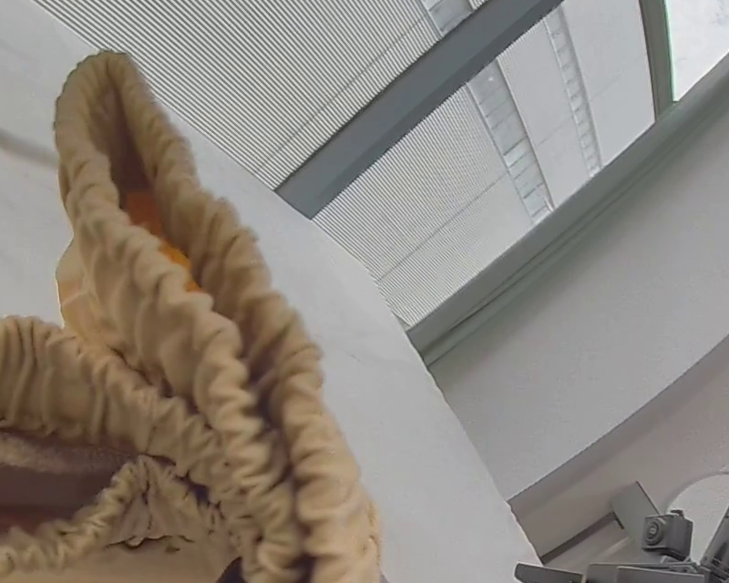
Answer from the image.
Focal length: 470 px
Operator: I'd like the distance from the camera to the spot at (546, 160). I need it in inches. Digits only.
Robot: 75.3
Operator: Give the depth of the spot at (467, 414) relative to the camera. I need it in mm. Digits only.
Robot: 2078
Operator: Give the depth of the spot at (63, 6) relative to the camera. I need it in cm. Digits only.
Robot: 81.3
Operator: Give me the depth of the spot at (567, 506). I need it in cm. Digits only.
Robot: 231.2
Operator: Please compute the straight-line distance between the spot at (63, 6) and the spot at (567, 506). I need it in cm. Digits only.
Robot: 289.2
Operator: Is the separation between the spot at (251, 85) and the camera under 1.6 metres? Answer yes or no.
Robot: yes
